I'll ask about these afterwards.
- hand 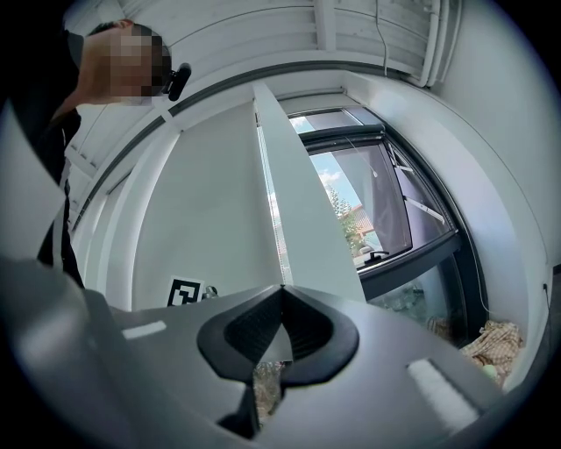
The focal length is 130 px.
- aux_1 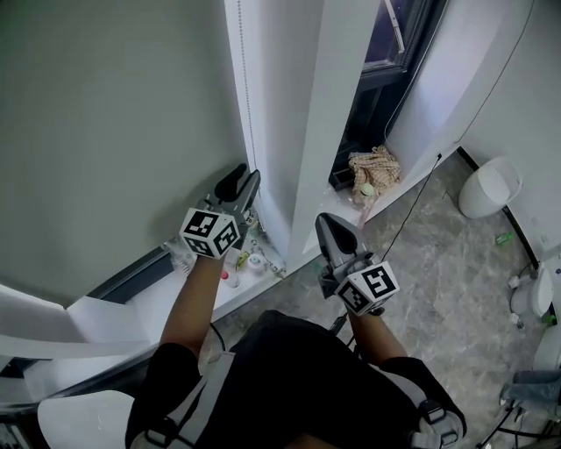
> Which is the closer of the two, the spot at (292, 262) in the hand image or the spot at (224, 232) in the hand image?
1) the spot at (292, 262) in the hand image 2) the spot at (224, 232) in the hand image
1
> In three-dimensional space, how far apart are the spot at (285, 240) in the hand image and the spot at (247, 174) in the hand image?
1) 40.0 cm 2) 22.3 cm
1
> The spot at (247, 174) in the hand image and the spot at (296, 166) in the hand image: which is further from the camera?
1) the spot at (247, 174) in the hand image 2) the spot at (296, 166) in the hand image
1
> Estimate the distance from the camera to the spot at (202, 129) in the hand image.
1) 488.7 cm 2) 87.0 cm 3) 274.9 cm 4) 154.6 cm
2
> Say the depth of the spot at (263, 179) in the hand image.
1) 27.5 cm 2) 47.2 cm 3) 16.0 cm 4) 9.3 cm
2
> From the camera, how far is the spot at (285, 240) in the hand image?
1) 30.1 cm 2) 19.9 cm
2
